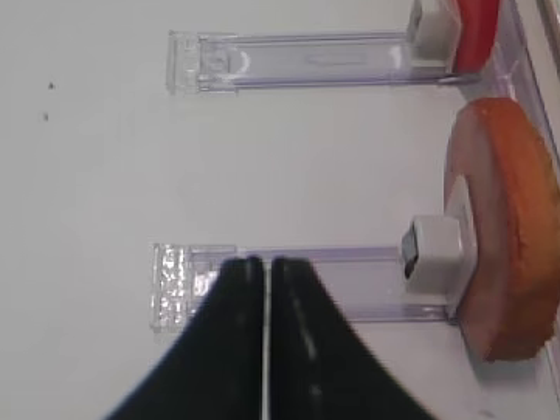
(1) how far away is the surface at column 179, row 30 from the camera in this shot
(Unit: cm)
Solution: approx. 36.7 centimeters
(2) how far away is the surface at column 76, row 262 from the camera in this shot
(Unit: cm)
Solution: approx. 31.6 centimeters
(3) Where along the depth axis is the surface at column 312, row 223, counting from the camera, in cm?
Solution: approx. 31.8 centimeters
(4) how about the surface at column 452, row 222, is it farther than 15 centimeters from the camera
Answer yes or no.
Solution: yes
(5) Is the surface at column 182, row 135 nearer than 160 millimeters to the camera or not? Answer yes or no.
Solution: no
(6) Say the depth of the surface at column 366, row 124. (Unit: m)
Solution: approx. 0.337 meters
